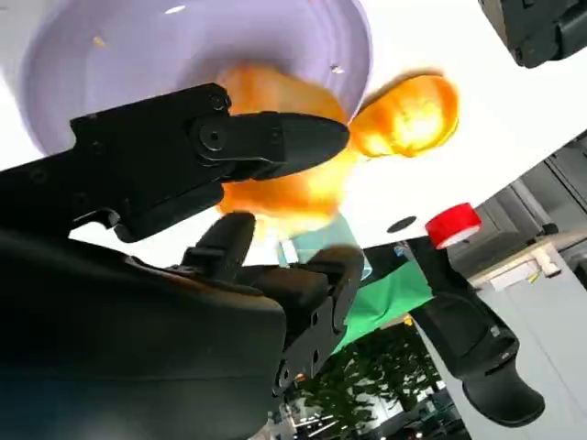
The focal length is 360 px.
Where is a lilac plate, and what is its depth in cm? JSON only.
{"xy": [105, 54], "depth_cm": 18.2}
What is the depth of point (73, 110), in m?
0.19
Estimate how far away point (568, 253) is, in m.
2.01
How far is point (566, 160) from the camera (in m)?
2.15
